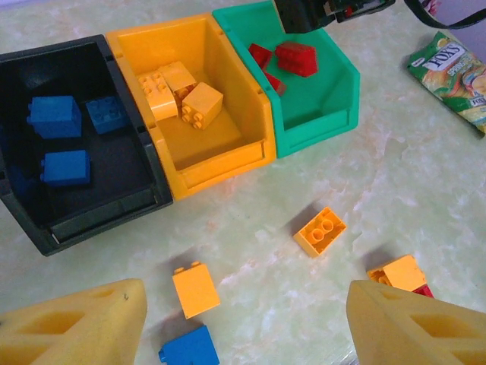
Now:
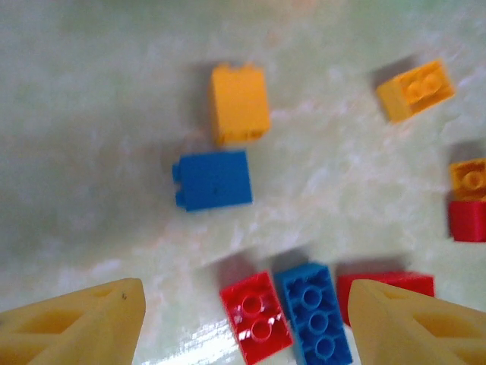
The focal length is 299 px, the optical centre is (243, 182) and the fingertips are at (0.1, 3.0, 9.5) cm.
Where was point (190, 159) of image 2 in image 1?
[169, 343]
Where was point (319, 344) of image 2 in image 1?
out of view
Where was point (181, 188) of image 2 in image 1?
out of view
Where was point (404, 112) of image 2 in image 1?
[314, 251]
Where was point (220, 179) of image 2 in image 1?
[193, 354]
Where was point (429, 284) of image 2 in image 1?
out of view
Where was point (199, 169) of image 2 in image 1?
[176, 350]
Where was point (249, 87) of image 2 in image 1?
[199, 278]
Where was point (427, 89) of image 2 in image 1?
[326, 230]
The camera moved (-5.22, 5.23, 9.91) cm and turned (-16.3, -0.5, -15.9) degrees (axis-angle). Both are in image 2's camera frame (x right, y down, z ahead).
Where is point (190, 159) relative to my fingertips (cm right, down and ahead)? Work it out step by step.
In image 1: (169, 343)
Lens distortion: small
With the camera's turn undone = (169, 343) rotated by (16.3, 0.5, 15.9) degrees = (152, 224)
Disparity in y = 224 − 159 = 65 px
Pixels from centre = 224 − 182 = 42 px
Depth = (focal length × move down − pixels from centre × move ahead) / disparity = (299 × 5.23 − 42 × 9.91) / 65 = (1563.77 − 416.22) / 65 = 1147.55 / 65 = 17.7 cm
Right of the camera = (x − centre x) × depth / focal length = (190 − 243) × 17.7 / 299 = -3.1 cm
Down from the camera = (y − centre y) × depth / focal length = (159 − 182) × 17.7 / 299 = -1.4 cm
Offset = (right, down, depth) − fingertips = (-3.1, -1.4, 17.7) − (0.1, 3.0, 9.5) = (-3.2, -4.4, 8.2) cm
Would closing now pinch that exact spot? no
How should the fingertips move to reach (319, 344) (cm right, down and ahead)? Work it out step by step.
In image 1: out of view, so can't triangulate
Depth ≈ 19.0 cm
Right of the camera = (x − centre x) × depth / focal length = (319 − 243) × 19.0 / 299 = 4.8 cm
Down from the camera = (y − centre y) × depth / focal length = (344 − 182) × 19.0 / 299 = 10.3 cm
Offset = (right, down, depth) − fingertips = (4.8, 10.3, 19.0) − (0.1, 3.0, 9.5) = (4.7, 7.3, 9.5) cm
Would closing now pinch that exact spot? no
